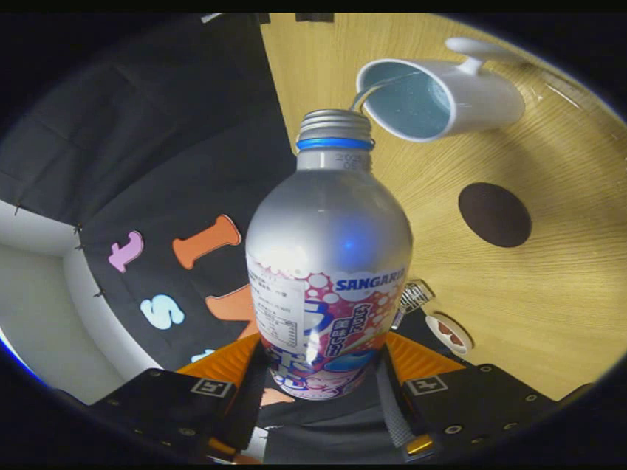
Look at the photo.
- dist the silver metal bottle at (327,246) to the round dark brown coaster at (495,213)?
- 20.2 centimetres
- Compute the depth of the round dark brown coaster at (495,213) in camera coordinates.
- 18.0 centimetres
- Estimate, in the real 3D scene, the distance from the spot at (272,262) to the spot at (260,220).
- 1.8 centimetres
- Now determine: the spot at (468,144) or the silver metal bottle at (327,246), which is farther from the camera?
- the spot at (468,144)
